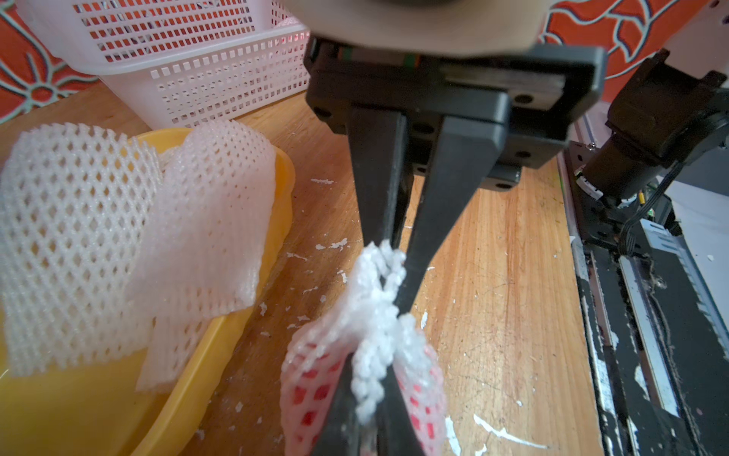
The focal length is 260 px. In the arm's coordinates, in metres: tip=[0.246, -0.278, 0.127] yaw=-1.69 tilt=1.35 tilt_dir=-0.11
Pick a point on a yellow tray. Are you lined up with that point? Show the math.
Yellow tray: at (77, 410)
Where the gripper would land, going straight down: (374, 446)
Gap right in the picture ≈ -0.198 m
Gap up in the picture ≈ 0.015 m
Picture right, in the arm's axes = (cos(yaw), sin(yaw)) = (cos(-1.69), sin(-1.69)) = (-0.119, -0.993)
Picture up, in the arm's axes = (-sin(yaw), cos(yaw)) = (0.993, -0.119)
Move = gap right · picture right + gap up · picture up = -0.198 · (-0.119, -0.993) + 0.015 · (0.993, -0.119) = (0.038, 0.195) m
Target = tip + move = (0.246, -0.278) + (0.038, 0.195) = (0.284, -0.083) m
Length of the move = √(0.038² + 0.195²) = 0.199 m
Lined up (within 0.02 m)? 0.199 ≥ 0.02, so no
